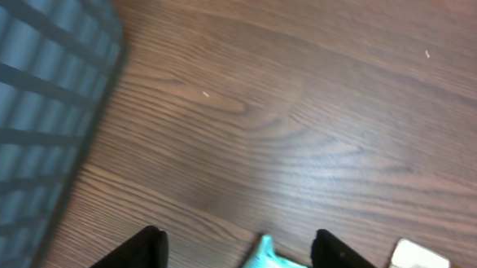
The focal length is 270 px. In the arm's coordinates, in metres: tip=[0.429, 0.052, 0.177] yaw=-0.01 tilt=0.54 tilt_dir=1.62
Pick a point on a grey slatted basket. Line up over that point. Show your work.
Grey slatted basket: pixel (50, 46)
Spot straight below the gripper: (242, 193)
Gap right in the picture ~ -0.147 m
Gap up in the picture ~ 0.119 m
Picture right, in the arm's axes = (cos(yaw), sin(yaw)) = (cos(-0.01), sin(-0.01)) = (1.000, -0.010)
Picture up, in the arm's axes = (-sin(yaw), cos(yaw)) = (0.010, 1.000)
Move = gap right * picture right + gap up * picture up = -0.147 * (1.000, -0.010) + 0.119 * (0.010, 1.000) = (-0.146, 0.120) m
New position = tip + move = (0.429, 0.052) + (-0.146, 0.120) = (0.283, 0.172) m
Length of the move = sqrt((-0.146)**2 + 0.120**2) = 0.189 m
Lined up before the move (within 0.02 m)? 0.189 >= 0.02, so no
